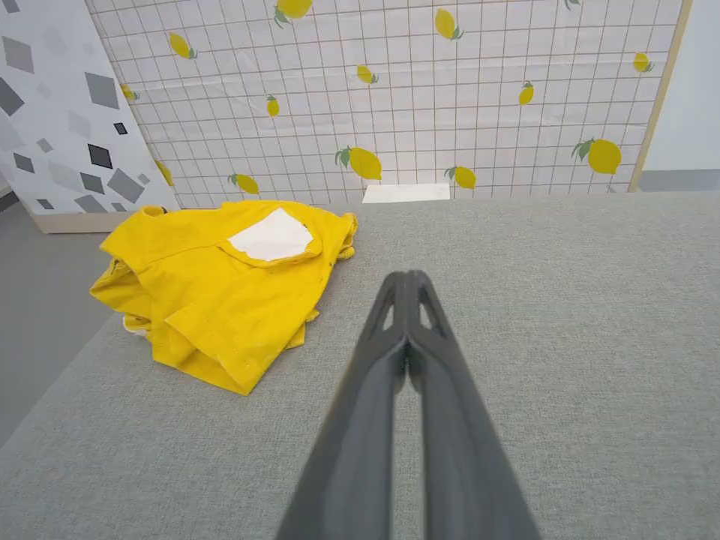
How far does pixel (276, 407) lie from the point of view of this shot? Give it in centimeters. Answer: 25.0 cm
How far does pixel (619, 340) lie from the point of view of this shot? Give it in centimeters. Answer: 23.8 cm
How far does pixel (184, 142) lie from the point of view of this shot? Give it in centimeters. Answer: 98.5 cm
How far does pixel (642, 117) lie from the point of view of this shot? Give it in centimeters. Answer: 75.1 cm
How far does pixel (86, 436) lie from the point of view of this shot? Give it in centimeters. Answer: 26.5 cm
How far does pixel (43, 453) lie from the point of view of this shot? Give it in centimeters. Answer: 26.4 cm
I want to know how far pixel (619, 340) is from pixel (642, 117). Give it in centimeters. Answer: 79.3 cm
